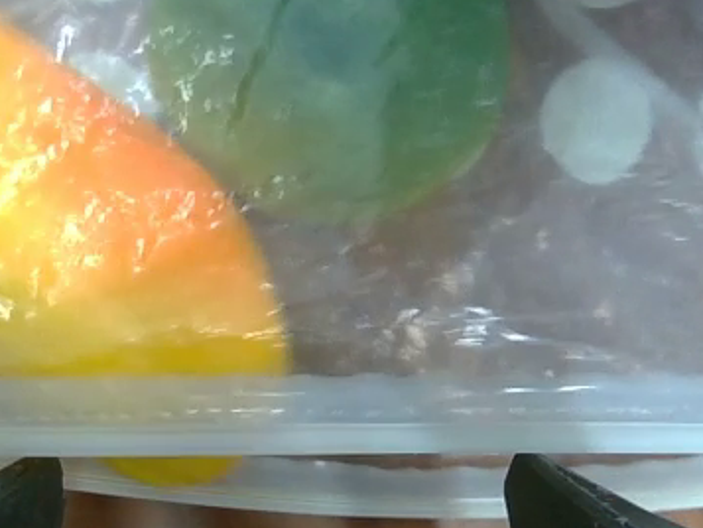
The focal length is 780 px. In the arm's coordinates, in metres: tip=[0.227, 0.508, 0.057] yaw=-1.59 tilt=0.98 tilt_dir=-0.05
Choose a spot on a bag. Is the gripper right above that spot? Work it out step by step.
Bag: pixel (363, 196)
Where the gripper would land: (275, 467)
Offset right in the picture ≈ 0.019 m
Offset up in the picture ≈ 0.062 m
Picture right, in the arm's axes = (cos(yaw), sin(yaw)) = (cos(-1.59), sin(-1.59)) = (-0.019, -1.000)
Picture up, in the arm's axes = (-sin(yaw), cos(yaw)) = (1.000, -0.019)
Move = offset right × picture right + offset up × picture up = 0.019 × (-0.019, -1.000) + 0.062 × (1.000, -0.019) = (0.062, -0.020) m
New position = tip + move = (0.227, 0.508) + (0.062, -0.020) = (0.289, 0.488) m
Length of the move = √(0.062² + (-0.020)²) = 0.065 m
Lined up (within 0.02 m)? 0.065 ≥ 0.02, so no
